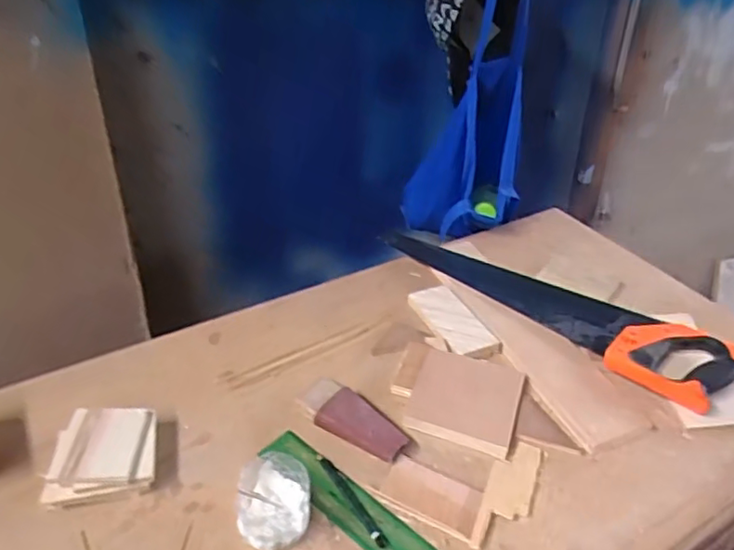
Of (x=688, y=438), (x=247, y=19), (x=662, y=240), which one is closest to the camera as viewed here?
(x=688, y=438)

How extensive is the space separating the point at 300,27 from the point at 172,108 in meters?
0.249

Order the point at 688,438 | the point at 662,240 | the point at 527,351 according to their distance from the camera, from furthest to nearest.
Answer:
the point at 662,240
the point at 527,351
the point at 688,438

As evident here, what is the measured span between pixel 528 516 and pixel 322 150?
82.1 cm

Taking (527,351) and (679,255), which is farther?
(679,255)

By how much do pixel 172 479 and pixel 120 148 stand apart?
565mm

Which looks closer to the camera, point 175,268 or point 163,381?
point 163,381

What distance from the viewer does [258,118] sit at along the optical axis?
3.939ft

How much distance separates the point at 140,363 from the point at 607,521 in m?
0.544

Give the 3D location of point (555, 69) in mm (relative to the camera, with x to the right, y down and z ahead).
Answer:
(340, -372, 1123)

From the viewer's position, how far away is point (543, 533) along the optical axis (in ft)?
1.947

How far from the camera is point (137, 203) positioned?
102.4 centimetres

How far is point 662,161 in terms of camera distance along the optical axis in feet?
4.634

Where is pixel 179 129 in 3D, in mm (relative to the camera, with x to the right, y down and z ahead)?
(-303, -235, 1005)

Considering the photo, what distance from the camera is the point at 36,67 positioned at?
2.664 ft

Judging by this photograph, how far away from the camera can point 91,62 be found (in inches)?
33.23

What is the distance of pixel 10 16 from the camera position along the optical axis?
2.541ft

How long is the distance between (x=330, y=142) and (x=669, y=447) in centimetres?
80.2

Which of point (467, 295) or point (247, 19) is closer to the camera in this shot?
point (467, 295)

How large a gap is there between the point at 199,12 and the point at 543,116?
66.5cm

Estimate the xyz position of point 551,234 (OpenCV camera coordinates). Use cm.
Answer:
(29.8, -6.5, 100.5)

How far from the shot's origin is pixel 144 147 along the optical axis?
981 millimetres

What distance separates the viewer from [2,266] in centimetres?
89.8
